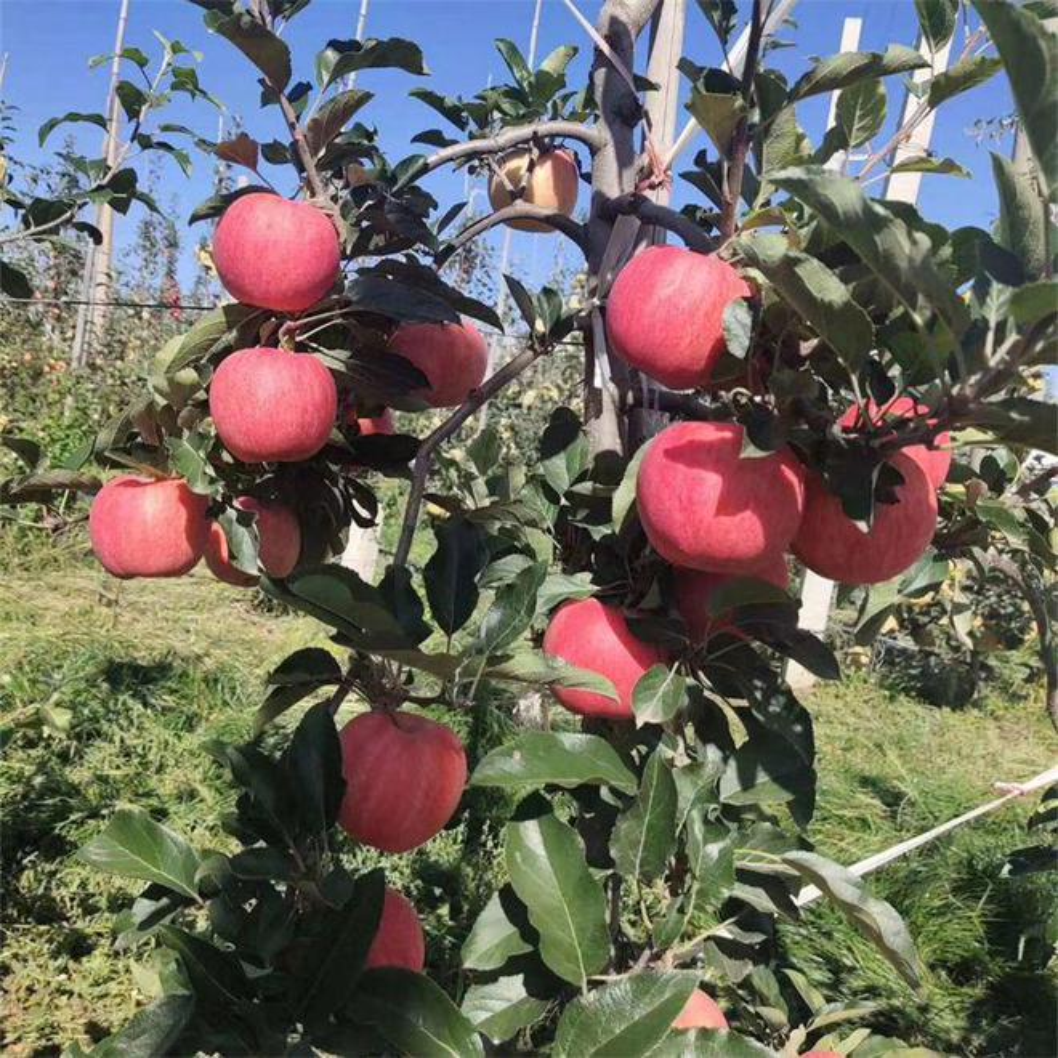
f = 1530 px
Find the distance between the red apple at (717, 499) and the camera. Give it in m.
0.714m
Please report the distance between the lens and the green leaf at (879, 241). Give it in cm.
61.8cm
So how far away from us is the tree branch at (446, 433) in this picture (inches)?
34.9in
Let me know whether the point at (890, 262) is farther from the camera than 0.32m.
yes
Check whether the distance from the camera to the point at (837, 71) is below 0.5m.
no
